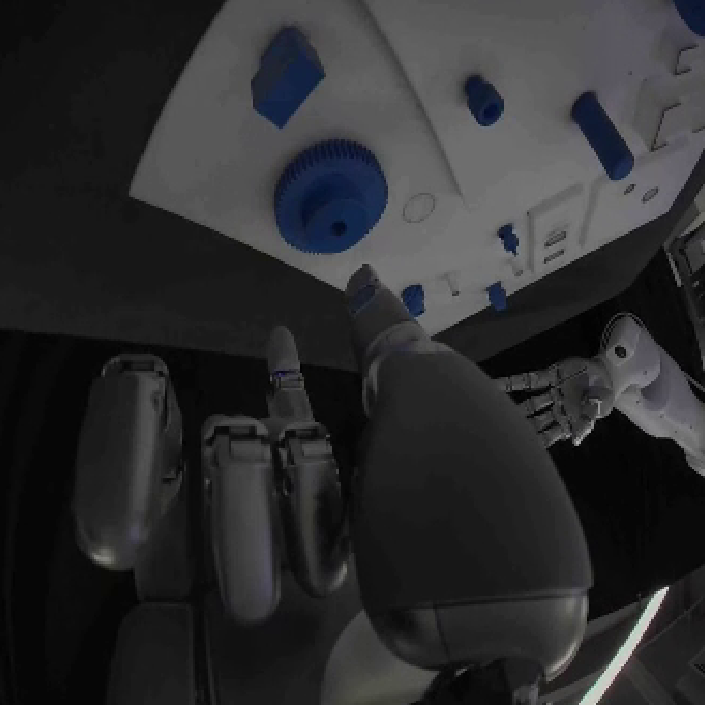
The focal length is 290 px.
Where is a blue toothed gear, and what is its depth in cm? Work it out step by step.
Position in the image: (331, 196)
Endpoints: (331, 140), (331, 251)
Size in the image = 251 - 140 = 111 px
Physical size: about 5.0 cm
Distance = focal length * physical size / size in the image = 290 * 5.0 / 111 = 13.1 cm
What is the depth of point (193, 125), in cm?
8.8
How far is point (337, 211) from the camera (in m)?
0.128
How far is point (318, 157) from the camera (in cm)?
11.1
